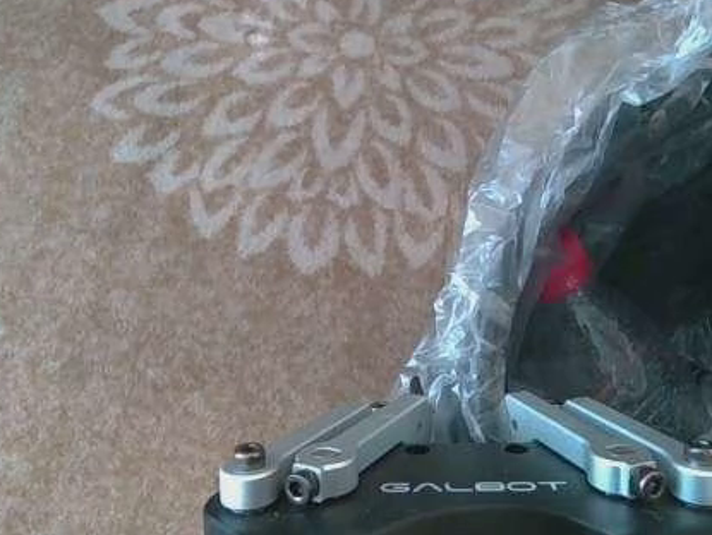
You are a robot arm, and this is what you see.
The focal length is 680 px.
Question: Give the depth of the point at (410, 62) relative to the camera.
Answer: The camera is 607 mm from the point at (410, 62).

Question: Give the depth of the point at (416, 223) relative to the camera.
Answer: The camera is 549 mm from the point at (416, 223).

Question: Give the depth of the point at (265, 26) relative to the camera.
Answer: The camera is 620 mm from the point at (265, 26).

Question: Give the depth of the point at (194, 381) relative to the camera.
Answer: The camera is 506 mm from the point at (194, 381).

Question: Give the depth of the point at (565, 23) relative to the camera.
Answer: The camera is 627 mm from the point at (565, 23).

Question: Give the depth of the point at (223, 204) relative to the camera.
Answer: The camera is 556 mm from the point at (223, 204).

